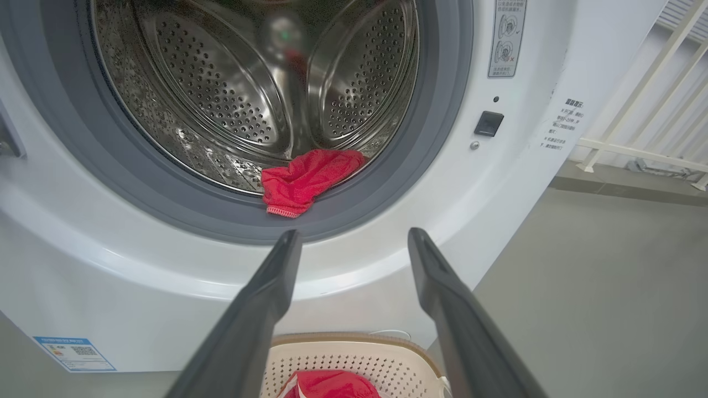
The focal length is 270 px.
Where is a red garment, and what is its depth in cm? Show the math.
Pixel: (311, 383)
Endpoints: (285, 384), (370, 384)
Span in the image = 370 - 285 = 85 px
Physical span ≈ 13.5 cm
Depth = focal length * physical span / span in the image = 270 * 13.5 / 85 = 42.9 cm
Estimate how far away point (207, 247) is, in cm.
28.6
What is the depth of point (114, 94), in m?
0.24
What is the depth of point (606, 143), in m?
1.20
